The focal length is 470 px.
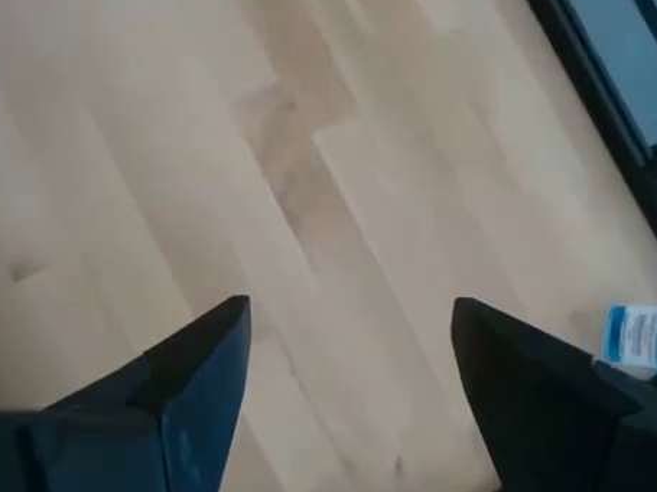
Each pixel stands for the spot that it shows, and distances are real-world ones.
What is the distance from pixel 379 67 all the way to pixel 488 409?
1.140 feet

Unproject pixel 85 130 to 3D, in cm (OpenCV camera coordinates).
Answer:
(-17.5, -8.3, 33.0)

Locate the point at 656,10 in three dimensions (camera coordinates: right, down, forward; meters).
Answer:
(0.340, -0.245, 0.494)

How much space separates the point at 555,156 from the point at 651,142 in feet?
0.320

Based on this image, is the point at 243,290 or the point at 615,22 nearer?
the point at 243,290

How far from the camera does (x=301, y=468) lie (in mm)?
336

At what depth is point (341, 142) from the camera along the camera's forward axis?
37.2cm

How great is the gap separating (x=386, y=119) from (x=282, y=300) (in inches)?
6.67

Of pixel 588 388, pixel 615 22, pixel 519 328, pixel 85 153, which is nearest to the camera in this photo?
pixel 588 388

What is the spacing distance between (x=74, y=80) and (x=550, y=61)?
0.398 meters

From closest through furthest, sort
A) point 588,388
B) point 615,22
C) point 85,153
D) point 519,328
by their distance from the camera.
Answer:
point 588,388 < point 519,328 < point 85,153 < point 615,22

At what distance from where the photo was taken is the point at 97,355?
12.35 inches

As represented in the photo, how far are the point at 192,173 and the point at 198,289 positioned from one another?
0.280ft

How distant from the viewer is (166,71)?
348 millimetres

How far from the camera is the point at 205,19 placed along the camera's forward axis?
35.9cm

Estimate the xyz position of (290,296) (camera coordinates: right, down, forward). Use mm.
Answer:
(-28, 38, 349)

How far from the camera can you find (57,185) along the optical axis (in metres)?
0.321

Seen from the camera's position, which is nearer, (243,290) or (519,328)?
(519,328)

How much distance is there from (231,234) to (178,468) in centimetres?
28.8

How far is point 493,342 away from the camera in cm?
8.8

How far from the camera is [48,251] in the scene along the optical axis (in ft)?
1.032

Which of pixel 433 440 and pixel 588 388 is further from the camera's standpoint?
pixel 433 440

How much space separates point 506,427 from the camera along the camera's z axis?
84 millimetres
